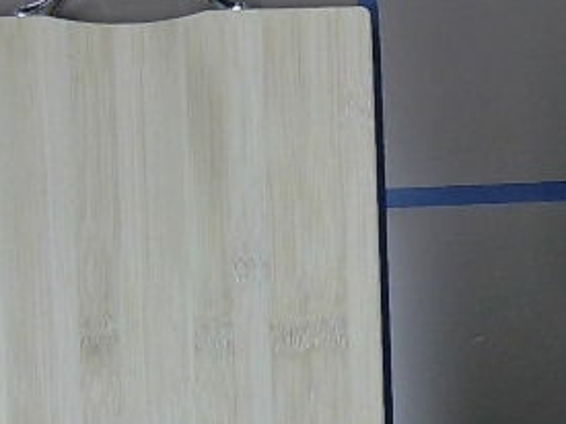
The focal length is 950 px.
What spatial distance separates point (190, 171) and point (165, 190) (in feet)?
0.050

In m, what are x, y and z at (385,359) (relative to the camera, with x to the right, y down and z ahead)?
(0.052, 0.075, 0.478)

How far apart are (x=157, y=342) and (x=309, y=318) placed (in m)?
0.076

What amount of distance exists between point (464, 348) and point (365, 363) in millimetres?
51

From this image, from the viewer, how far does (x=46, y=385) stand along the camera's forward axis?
0.489 m

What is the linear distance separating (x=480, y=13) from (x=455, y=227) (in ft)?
0.353

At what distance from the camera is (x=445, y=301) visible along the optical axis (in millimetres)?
475

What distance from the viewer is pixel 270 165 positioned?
1.551ft

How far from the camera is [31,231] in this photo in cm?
48.9

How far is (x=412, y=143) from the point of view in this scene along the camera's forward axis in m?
0.476

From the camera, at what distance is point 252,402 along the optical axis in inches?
18.73

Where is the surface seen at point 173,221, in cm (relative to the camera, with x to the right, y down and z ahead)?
(-5.3, 0.5, 47.9)

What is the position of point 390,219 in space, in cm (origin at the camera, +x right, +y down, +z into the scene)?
(5.4, 0.4, 47.8)

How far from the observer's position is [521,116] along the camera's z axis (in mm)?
468

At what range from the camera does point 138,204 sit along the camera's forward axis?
0.481m

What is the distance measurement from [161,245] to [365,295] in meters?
0.103

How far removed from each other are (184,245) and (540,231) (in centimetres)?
17.7

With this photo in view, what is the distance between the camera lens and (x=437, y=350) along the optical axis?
0.476m
